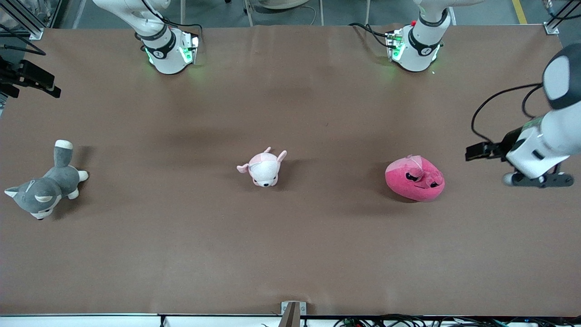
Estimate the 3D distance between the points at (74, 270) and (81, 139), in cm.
50.4
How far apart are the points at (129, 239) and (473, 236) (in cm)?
120.1
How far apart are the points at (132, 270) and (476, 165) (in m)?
1.292
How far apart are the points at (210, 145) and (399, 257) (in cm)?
80.3
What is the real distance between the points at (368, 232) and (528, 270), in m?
0.525
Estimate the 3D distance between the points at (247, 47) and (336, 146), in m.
0.613
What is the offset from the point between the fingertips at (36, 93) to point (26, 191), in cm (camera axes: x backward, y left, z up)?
-31.5, 30.1, -23.8
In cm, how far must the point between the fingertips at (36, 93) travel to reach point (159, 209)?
55.6
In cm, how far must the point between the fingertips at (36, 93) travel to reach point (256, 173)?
56.8
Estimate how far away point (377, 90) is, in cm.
124.9
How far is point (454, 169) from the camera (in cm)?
112.3
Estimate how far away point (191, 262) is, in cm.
102.2
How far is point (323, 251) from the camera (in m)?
1.025
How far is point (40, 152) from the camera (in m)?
1.171
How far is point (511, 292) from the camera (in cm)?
96.5
